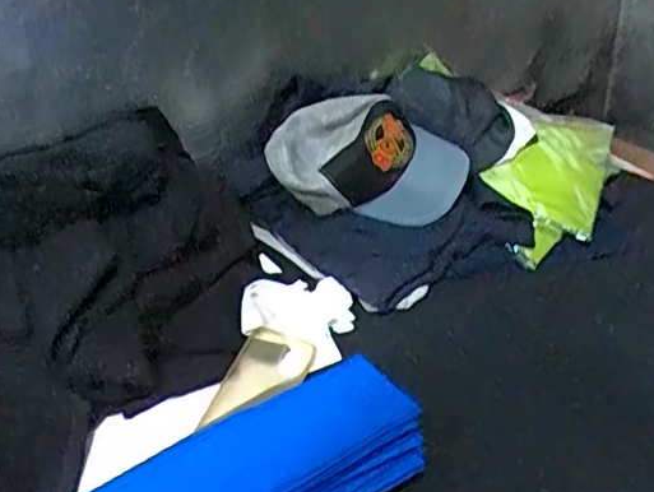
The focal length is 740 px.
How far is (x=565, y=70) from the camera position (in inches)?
51.44

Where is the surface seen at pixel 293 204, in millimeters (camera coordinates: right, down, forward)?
(-41, -51, 925)

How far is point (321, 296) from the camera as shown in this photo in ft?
2.838

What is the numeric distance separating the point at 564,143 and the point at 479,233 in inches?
8.63

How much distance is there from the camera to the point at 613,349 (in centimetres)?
88.6

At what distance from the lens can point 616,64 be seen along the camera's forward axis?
1.327 metres

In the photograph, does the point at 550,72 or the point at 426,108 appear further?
the point at 550,72

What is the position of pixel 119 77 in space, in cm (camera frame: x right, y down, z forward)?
(-17.4, -14.2, 62.7)

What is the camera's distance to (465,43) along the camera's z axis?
3.904 feet

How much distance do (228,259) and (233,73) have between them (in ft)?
0.725

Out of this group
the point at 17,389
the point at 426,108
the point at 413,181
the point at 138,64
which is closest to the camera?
the point at 138,64

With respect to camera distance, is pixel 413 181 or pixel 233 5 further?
pixel 413 181

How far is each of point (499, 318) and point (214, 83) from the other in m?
0.428

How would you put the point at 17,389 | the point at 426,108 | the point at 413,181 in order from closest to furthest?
1. the point at 17,389
2. the point at 413,181
3. the point at 426,108

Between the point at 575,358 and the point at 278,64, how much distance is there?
1.645ft

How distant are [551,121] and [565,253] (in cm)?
24.5

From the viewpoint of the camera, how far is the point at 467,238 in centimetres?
91.7

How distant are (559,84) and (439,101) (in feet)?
1.236

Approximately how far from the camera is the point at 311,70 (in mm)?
990

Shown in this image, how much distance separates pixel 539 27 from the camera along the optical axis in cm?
125.0

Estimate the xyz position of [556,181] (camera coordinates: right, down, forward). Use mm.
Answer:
(301, -84, 978)

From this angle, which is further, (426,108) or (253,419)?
(426,108)

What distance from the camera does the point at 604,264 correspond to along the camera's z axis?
922 millimetres
